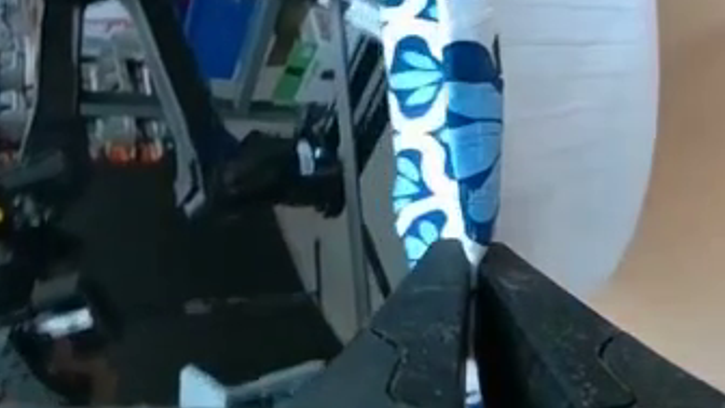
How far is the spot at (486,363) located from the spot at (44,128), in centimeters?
57.8 cm
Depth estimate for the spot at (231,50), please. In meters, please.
2.476 m
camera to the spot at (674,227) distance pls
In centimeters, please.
18.8 cm
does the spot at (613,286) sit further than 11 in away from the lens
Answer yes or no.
no
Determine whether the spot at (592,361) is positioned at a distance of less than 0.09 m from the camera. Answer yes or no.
yes
